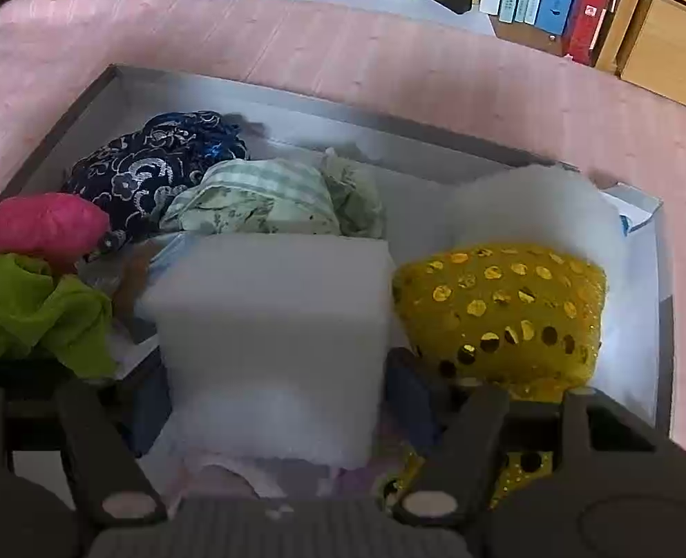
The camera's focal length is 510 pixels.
depth diff the point at x=602, y=67 - the point at x=32, y=310 (inches) ... 6.4
camera range to the point at x=610, y=361 (inches) ... 7.8
the point at x=561, y=9 depth estimate (inches) ... 12.4
deeper of the point at x=667, y=470 and the point at x=612, y=41 ... point at x=612, y=41
the point at x=242, y=422 depth value (inches) ... 4.9
straight-line distance the point at x=667, y=470 to the point at x=612, y=41 (inches) ... 12.9
